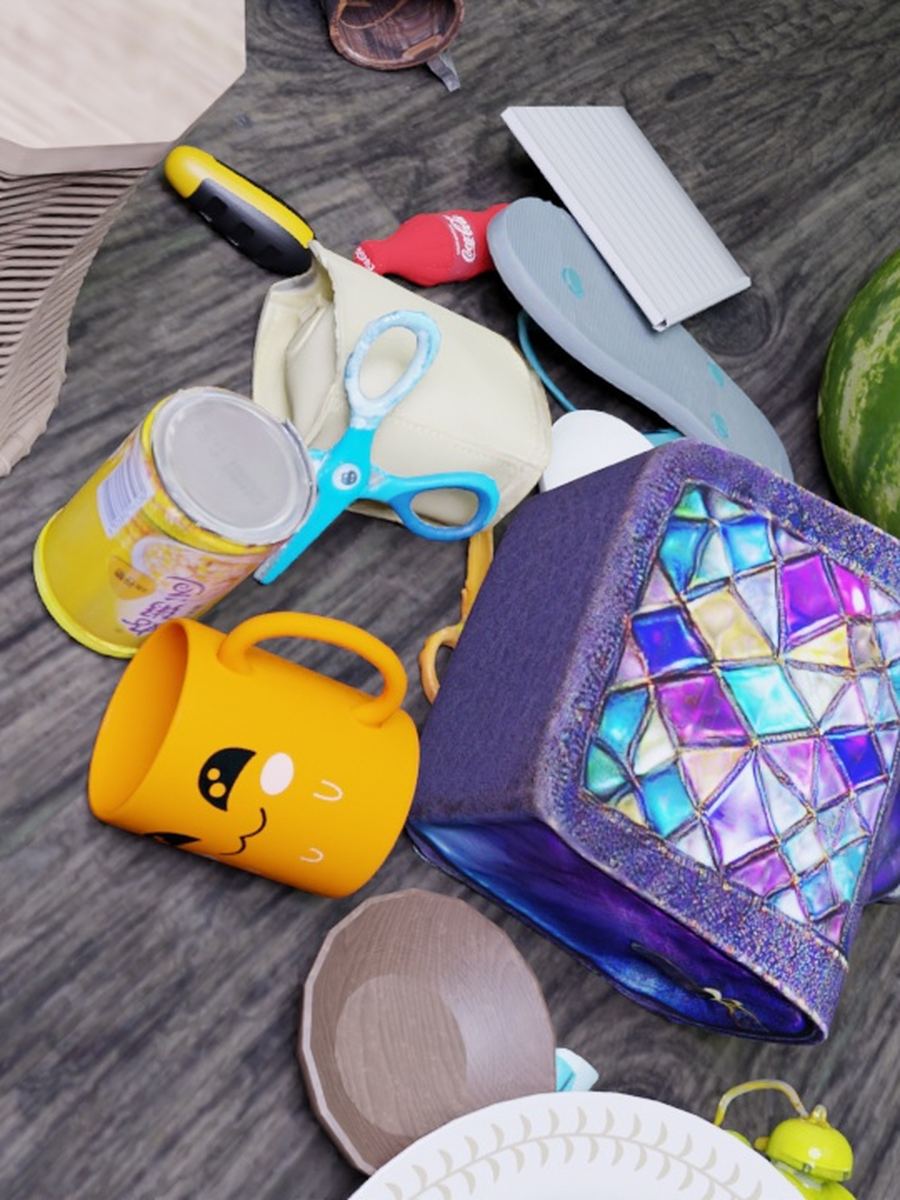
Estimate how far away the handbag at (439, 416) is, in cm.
70.2
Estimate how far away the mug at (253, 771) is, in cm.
55.7
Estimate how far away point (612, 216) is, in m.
0.899
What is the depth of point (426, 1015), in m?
0.569
